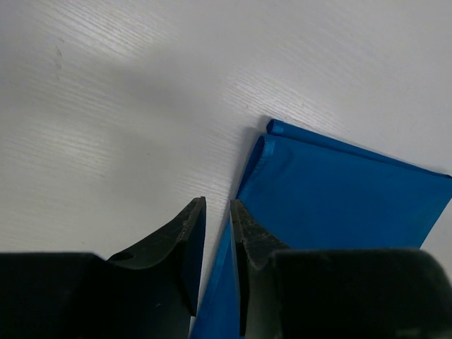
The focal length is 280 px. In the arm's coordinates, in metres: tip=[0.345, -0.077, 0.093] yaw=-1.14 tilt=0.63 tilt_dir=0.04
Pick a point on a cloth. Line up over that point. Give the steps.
Cloth: at (322, 192)
Spot straight below the gripper: (193, 163)
Gap right in the picture ≈ 0.120 m
Gap up in the picture ≈ -0.038 m
Picture right, in the arm's axes = (cos(yaw), sin(yaw)) = (cos(-1.14), sin(-1.14)) = (0.418, -0.909)
Picture up, in the arm's axes = (-sin(yaw), cos(yaw)) = (0.909, 0.418)
Move = gap right × picture right + gap up × picture up = 0.120 × (0.418, -0.909) + (-0.038) × (0.909, 0.418) = (0.016, -0.125) m
Goal = tip + move = (0.345, -0.077) + (0.016, -0.125) = (0.361, -0.202) m
Distance to move = √(0.016² + (-0.125)²) = 0.126 m
Lined up before the move (within 0.02 m)? 0.126 ≥ 0.02, so no
